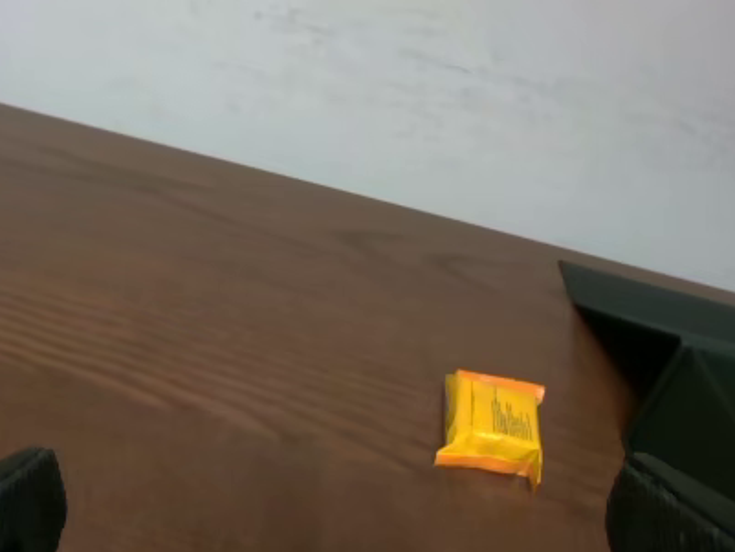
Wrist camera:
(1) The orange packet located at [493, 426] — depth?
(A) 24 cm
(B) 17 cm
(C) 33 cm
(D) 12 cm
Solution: (C)
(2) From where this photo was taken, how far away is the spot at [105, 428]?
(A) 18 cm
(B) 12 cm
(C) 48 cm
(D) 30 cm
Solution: (D)
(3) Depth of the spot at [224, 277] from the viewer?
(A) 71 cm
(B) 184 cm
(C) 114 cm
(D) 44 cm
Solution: (D)
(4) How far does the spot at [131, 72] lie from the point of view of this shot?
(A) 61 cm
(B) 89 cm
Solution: (A)
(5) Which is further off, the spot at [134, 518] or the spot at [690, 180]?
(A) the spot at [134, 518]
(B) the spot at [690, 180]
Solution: (B)
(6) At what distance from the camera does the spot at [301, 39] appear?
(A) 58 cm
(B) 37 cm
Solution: (A)
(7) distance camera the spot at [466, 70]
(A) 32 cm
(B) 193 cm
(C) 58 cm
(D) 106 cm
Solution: (C)
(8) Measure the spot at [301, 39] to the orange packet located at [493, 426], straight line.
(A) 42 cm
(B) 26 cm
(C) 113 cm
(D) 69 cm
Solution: (A)
